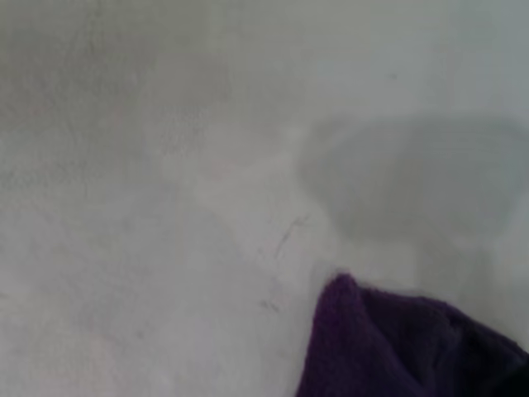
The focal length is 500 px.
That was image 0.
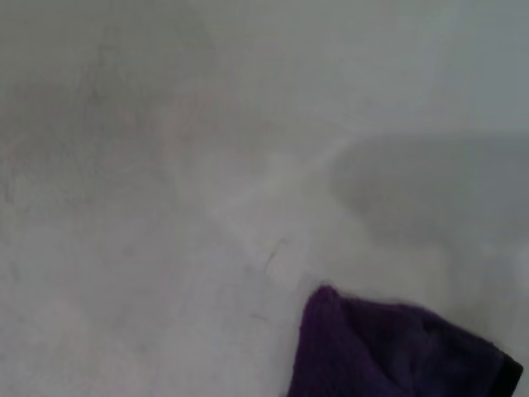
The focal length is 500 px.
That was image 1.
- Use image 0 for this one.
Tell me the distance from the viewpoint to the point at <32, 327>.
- Approximately 7.7 in.
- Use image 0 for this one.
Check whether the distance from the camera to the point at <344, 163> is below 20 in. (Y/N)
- Y
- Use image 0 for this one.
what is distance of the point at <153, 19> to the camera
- 8.7 in or so.
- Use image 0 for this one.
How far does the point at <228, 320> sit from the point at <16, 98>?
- Around 4.9 in.
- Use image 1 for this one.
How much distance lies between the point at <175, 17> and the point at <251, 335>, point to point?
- Somewhere around 6.2 in.
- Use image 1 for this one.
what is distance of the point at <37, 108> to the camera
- About 9.2 in from the camera.
